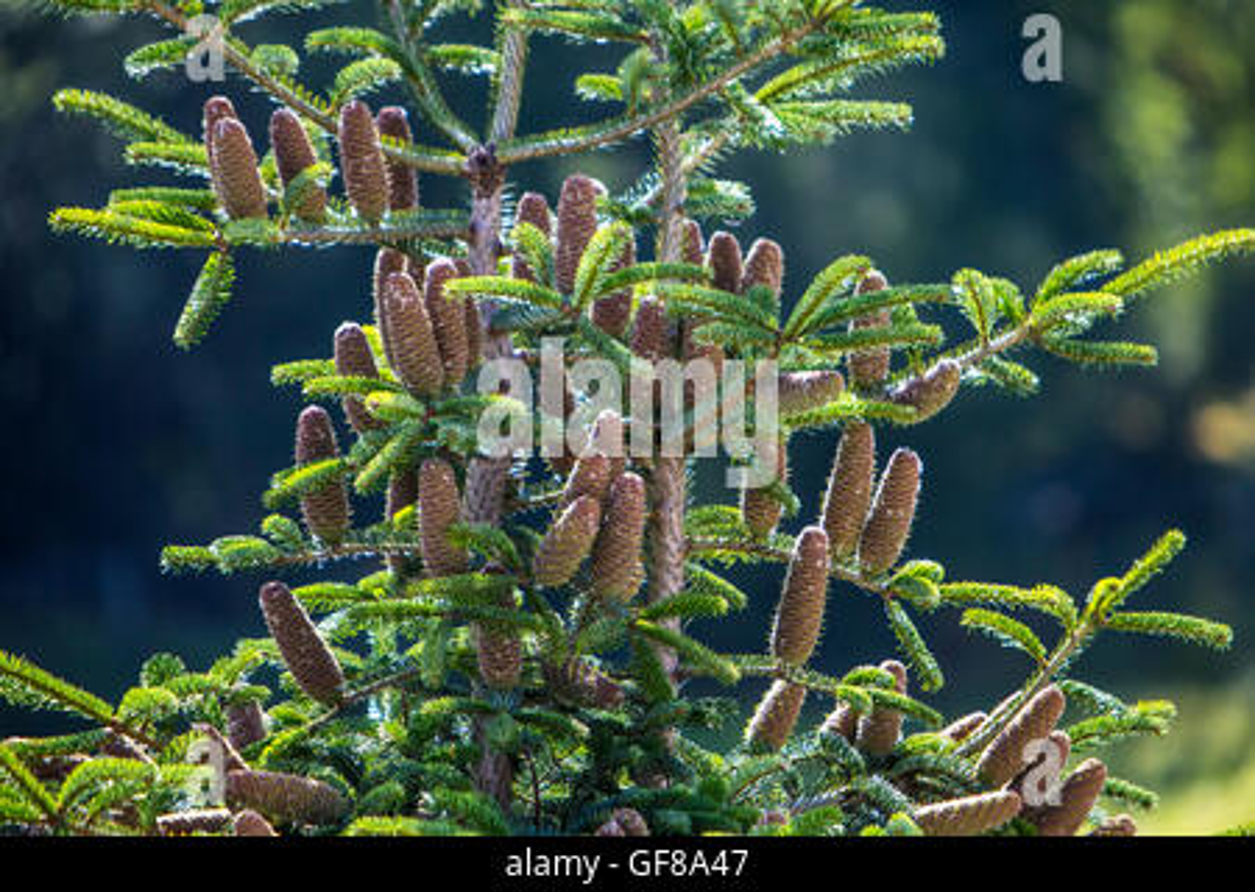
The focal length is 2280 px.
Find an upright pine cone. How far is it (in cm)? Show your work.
Location: (327, 494)
Opposite edges: (310, 408), (333, 544)
Span in pixels = √((333 − 310)² + (544 − 408)²) = 138 px
Actual span ≈ 13.0 cm
Distance from the camera = focal length × actual span ÷ span in pixels = 2280 × 13.0 ÷ 138 = 214.8 cm
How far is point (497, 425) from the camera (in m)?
1.993
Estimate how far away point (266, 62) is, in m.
2.184
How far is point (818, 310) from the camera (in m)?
2.009
